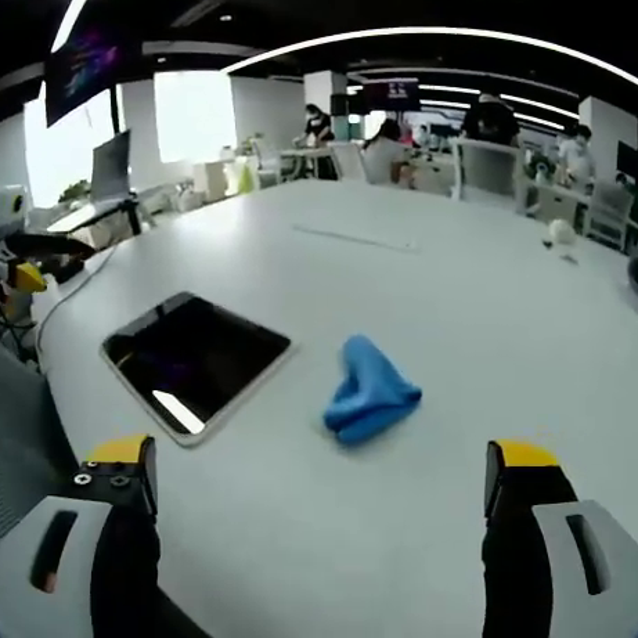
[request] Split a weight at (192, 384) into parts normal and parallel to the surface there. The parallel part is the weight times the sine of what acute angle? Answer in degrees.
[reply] 1
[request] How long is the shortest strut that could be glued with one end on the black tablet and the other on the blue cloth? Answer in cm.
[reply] 5.9
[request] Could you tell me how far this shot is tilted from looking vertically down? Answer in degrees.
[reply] 54
